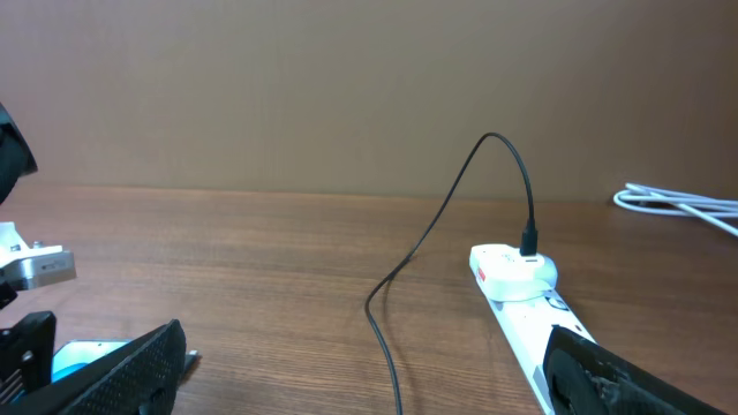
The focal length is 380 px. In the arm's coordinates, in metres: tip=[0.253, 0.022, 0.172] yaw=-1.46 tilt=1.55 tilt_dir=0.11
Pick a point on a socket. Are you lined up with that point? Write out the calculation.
Socket: at (533, 345)
Where the gripper would land if lowered straight down: below the picture
Gap right in the picture ~ 0.132 m
Gap up in the picture ~ 0.153 m
Picture right, in the arm's axes = (cos(yaw), sin(yaw)) = (cos(-1.46), sin(-1.46)) = (0.111, -0.994)
Picture up, in the arm's axes = (-sin(yaw), cos(yaw)) = (0.994, 0.111)
Move = gap right * picture right + gap up * picture up = 0.132 * (0.111, -0.994) + 0.153 * (0.994, 0.111) = (0.167, -0.114) m
New position = tip + move = (0.253, 0.022) + (0.167, -0.114) = (0.420, -0.092) m
Distance to move = sqrt(0.167**2 + (-0.114)**2) = 0.202 m
Lined up (within 0.02 m)? 0.202 >= 0.02, so no
